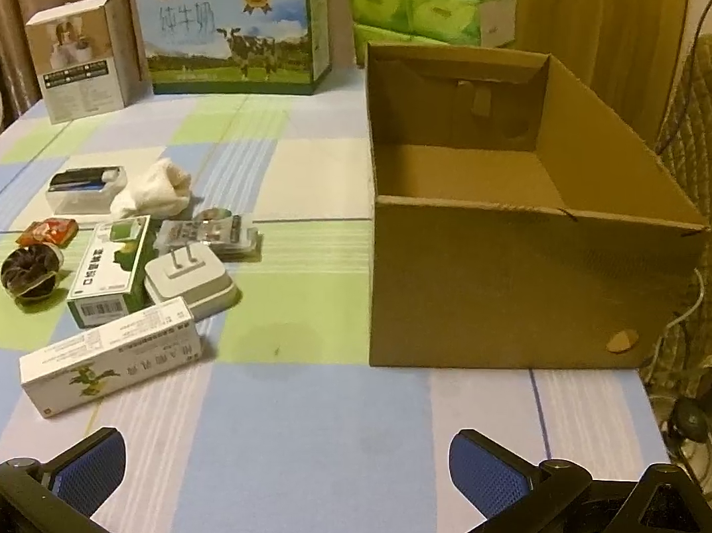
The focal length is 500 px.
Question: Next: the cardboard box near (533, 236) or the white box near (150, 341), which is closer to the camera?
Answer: cardboard box

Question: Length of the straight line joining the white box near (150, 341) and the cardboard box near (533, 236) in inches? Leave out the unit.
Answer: 9.5

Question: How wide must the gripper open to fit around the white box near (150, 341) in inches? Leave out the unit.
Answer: 1.7

